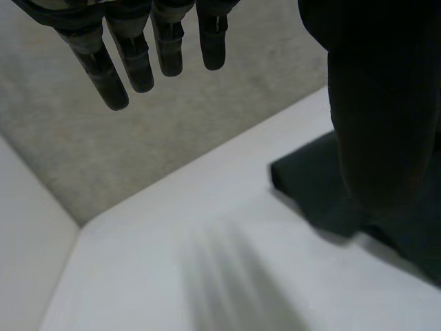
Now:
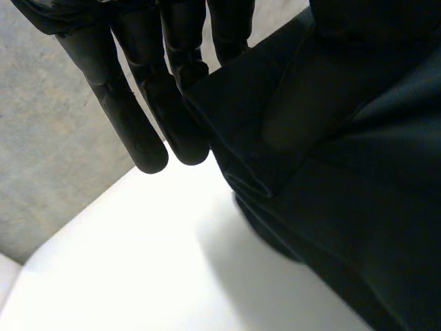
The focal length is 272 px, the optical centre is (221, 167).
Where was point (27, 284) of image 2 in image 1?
[91, 240]
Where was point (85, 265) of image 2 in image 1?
[142, 230]
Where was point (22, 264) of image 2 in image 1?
[81, 227]
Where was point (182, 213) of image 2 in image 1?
[220, 204]
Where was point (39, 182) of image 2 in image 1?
[108, 168]
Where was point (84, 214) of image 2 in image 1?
[135, 198]
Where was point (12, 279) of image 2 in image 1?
[75, 236]
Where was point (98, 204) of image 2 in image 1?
[147, 192]
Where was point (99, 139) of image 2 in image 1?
[158, 144]
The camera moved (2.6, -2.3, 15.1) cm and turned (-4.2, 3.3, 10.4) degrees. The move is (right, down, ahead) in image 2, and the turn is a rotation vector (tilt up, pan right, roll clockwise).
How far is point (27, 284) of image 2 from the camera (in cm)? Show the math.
In image 1: (91, 240)
Lens distortion: small
Corrected for the turn = (91, 240) rotated by (4.2, -3.3, -10.4) degrees = (88, 245)
Disparity in x = 88 − 27 = 61 px
Pixels from centre = 88 − 221 = -133 px
Depth = (focal length × move right − pixels from centre × move ahead) / disparity = (272 × 2.6 − (-133) × 15.1) / 61 = (707.2 − (-2008.3)) / 61 = 2715.5 / 61 = 44.5 cm
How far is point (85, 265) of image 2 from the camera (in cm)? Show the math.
In image 1: (142, 230)
Lens distortion: small
Corrected for the turn = (142, 230) rotated by (4.2, -3.3, -10.4) degrees = (137, 225)
Disparity in x = 137 − 85 = 52 px
Pixels from centre = 137 − 221 = -84 px
Depth = (focal length × move right − pixels from centre × move ahead) / disparity = (272 × 2.6 − (-84) × 15.1) / 52 = (707.2 − (-1268.4)) / 52 = 1975.6 / 52 = 38.0 cm
